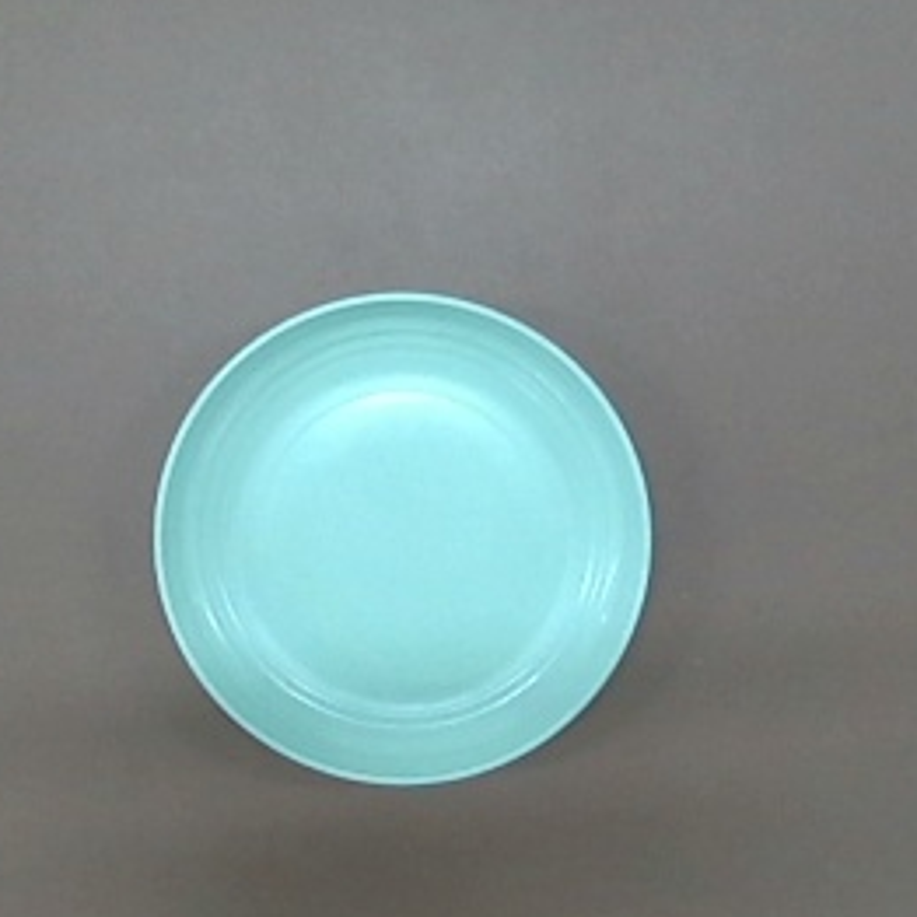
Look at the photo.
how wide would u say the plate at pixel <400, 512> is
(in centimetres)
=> 19.6cm
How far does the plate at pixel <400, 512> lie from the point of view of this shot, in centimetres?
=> 55.7cm
